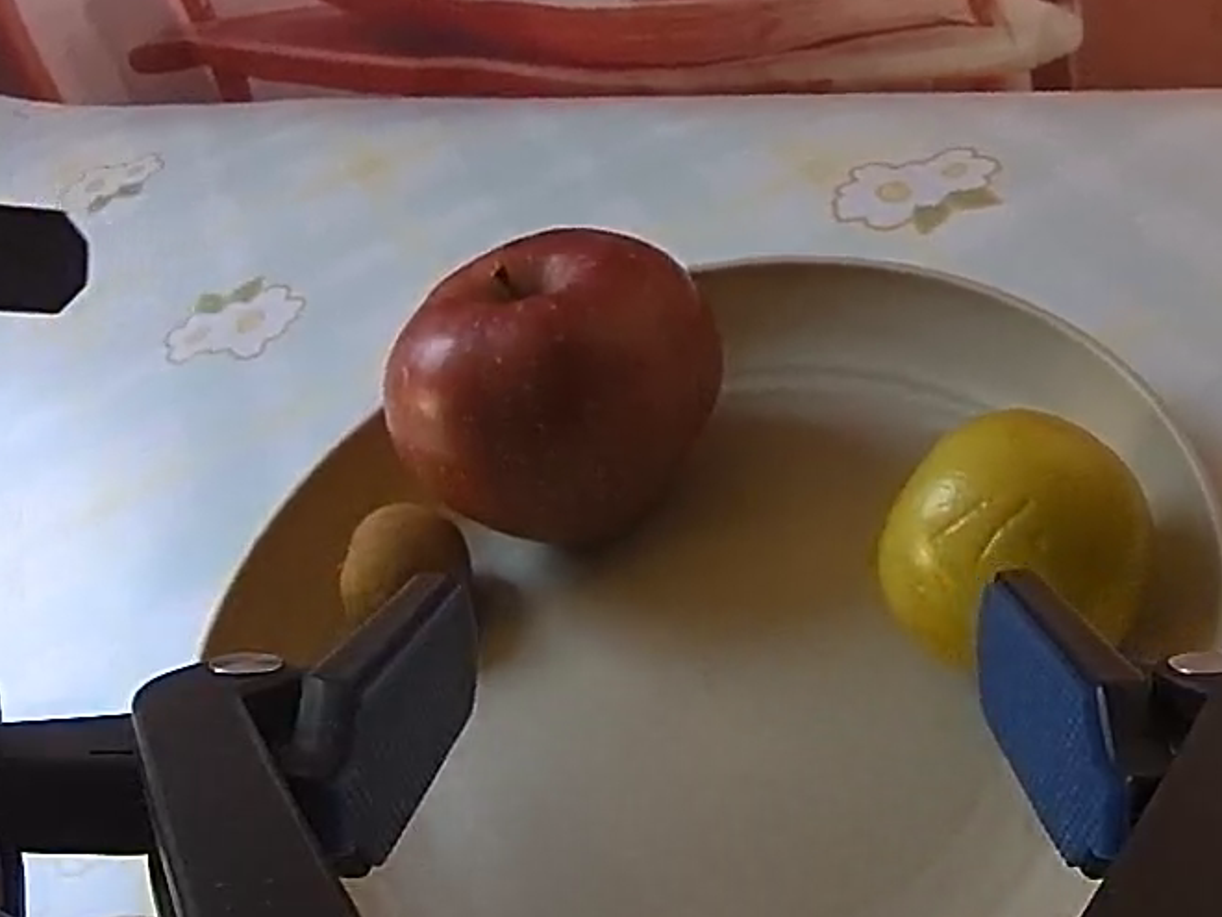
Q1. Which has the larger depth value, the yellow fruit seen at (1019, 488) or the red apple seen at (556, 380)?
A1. The red apple.

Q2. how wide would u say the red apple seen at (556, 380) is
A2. 60 mm.

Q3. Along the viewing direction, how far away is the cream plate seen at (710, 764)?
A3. 244 mm.

